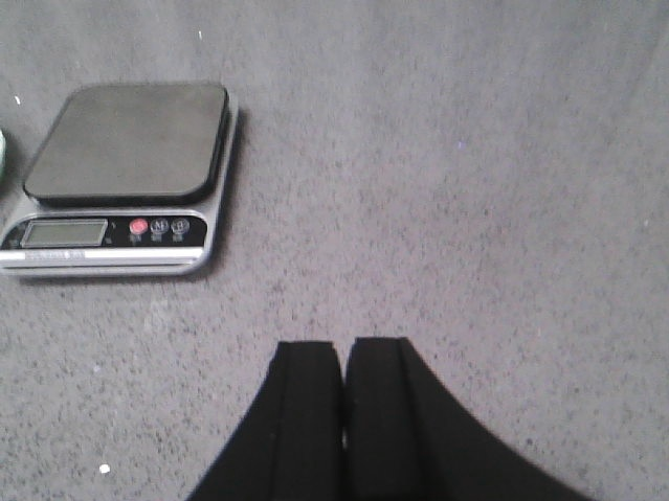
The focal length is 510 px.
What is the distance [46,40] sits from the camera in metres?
0.57

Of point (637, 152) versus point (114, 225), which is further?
point (637, 152)

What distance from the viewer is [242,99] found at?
0.49 meters

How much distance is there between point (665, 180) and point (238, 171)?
0.34 meters

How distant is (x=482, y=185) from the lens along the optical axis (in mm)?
415

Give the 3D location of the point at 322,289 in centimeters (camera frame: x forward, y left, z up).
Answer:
(35.4, 0.8, -2.7)

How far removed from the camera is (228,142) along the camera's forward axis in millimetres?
424

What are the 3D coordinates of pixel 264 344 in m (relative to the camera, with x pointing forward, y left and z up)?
(0.328, 0.044, -0.060)

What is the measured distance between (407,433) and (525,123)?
17.21 inches

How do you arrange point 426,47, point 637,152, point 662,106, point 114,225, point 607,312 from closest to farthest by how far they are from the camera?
point 607,312
point 114,225
point 637,152
point 662,106
point 426,47

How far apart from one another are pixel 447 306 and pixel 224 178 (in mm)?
193

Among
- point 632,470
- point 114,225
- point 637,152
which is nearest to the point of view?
point 632,470

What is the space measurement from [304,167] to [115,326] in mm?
191

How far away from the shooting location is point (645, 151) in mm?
437

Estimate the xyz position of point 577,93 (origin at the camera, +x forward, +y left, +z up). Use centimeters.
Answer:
(49.0, -23.0, 14.9)

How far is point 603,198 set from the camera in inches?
15.87

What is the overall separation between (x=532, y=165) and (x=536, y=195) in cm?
3.4

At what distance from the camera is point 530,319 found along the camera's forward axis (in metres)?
0.34

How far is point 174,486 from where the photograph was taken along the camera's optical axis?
0.28m

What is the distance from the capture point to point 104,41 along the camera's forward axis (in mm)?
569

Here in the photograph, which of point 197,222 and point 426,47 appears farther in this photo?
point 426,47

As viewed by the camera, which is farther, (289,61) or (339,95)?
(289,61)

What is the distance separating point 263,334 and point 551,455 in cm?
17.9
